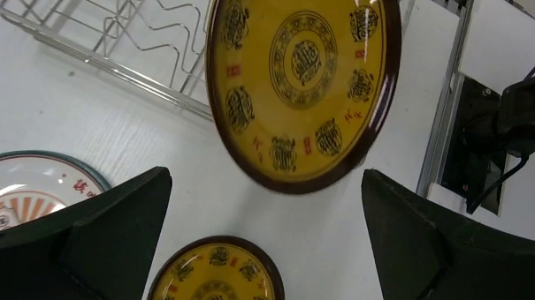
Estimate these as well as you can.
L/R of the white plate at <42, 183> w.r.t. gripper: left
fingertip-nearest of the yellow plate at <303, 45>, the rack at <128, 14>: yellow plate
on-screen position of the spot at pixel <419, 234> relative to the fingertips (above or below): below
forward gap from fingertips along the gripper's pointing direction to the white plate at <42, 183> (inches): 4.2
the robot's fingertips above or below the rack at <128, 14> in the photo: below
